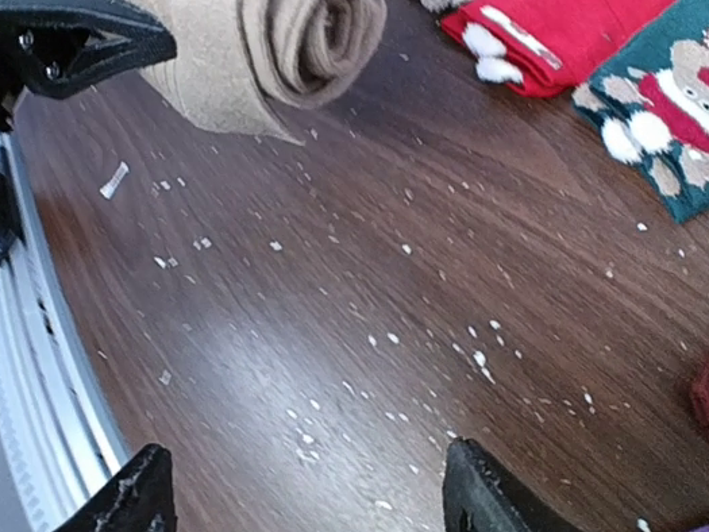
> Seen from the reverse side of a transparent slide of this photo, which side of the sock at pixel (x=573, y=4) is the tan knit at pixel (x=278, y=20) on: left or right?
Right
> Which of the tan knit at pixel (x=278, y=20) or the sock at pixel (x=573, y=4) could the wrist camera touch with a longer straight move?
The sock
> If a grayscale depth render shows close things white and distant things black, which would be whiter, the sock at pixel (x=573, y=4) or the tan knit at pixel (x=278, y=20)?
The tan knit
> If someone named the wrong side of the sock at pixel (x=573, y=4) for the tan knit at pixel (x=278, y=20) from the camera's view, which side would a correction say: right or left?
Left
